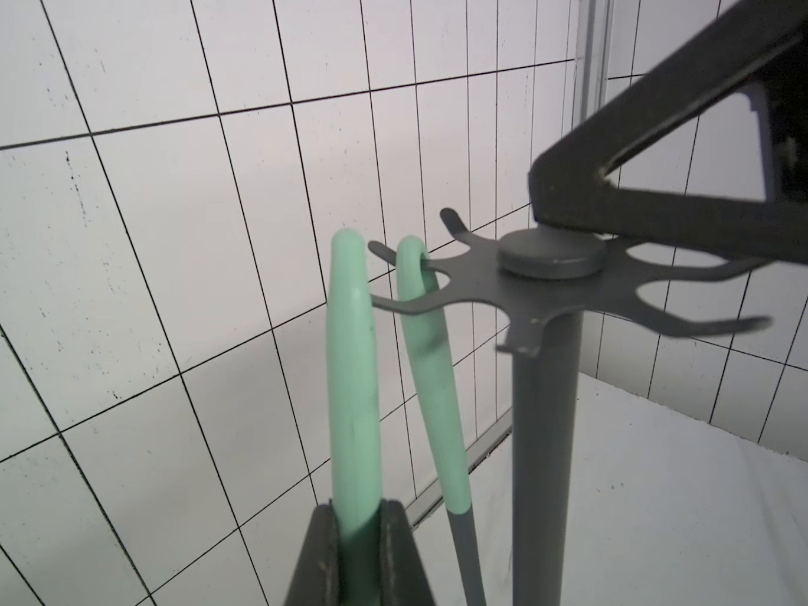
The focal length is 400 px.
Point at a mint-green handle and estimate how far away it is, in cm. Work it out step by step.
Position in the image: (353, 370)
Edge pixels: (330, 439), (379, 437)
Span in pixels = sqrt((379 - 330)^2 + (439 - 437)^2) = 49 px
Real span: about 1.1 cm
Depth = focal length * real span / span in pixels = 400 * 1.1 / 49 = 9.0 cm
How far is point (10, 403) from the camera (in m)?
0.247
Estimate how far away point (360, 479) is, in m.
0.087
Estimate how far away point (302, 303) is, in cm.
36.2
